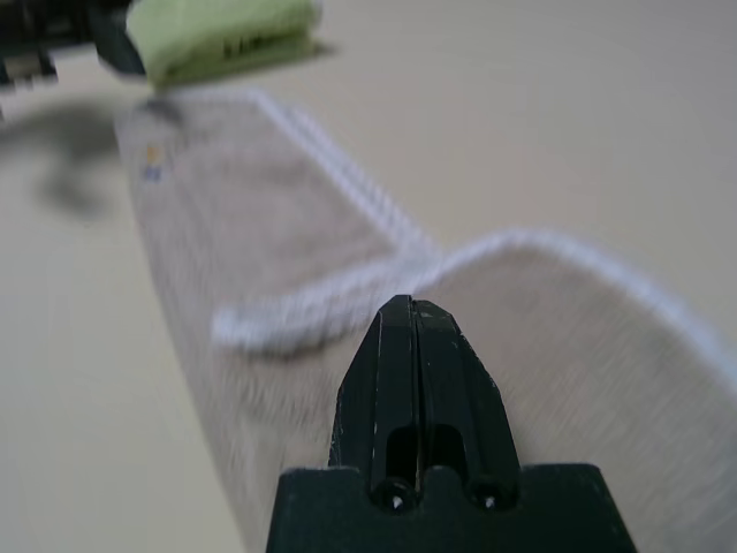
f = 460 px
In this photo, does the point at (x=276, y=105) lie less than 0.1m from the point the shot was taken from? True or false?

False

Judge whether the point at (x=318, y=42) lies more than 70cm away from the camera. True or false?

False

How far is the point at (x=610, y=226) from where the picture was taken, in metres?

0.233m or so.

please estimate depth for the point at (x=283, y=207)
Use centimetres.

It's 24.4cm away.

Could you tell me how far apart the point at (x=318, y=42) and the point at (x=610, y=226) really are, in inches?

About 15.2in, straight-line.

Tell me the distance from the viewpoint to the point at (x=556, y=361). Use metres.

Looks like 0.156m.

